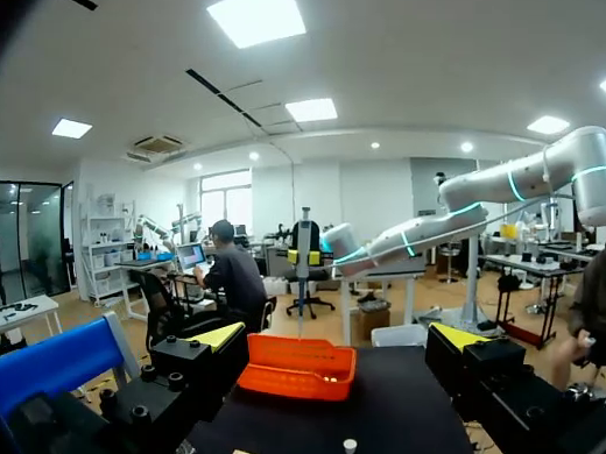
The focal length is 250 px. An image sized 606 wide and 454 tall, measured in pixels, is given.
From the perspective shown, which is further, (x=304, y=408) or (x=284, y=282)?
(x=284, y=282)

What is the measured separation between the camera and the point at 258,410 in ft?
1.357

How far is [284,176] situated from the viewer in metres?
5.504

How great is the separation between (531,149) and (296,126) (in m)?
4.662

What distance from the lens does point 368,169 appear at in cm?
517.9

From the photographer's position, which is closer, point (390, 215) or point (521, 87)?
point (521, 87)

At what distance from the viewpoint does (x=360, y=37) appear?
61.37 inches

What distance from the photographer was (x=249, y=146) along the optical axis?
13.571ft

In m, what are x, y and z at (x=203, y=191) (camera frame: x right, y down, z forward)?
(-2.567, -0.912, 5.942)

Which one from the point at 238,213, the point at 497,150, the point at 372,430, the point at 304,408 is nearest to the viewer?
the point at 372,430

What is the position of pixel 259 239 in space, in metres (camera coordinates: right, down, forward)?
(-1.003, 0.275, 5.607)

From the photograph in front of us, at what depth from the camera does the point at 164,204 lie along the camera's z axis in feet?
17.457

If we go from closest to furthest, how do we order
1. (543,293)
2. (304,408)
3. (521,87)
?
1. (304,408)
2. (521,87)
3. (543,293)

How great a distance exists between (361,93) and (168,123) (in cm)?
264.0

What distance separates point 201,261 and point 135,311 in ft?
5.969

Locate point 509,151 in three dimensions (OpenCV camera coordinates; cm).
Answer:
(426.2, -167.4, 367.1)

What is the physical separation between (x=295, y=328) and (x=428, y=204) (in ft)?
13.416

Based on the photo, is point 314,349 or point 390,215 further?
point 390,215

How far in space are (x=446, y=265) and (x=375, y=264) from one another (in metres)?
4.303

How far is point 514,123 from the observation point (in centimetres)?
253.3

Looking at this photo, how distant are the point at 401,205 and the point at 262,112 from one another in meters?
3.530

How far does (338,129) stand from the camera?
3.685m

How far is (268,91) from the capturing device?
8.200ft
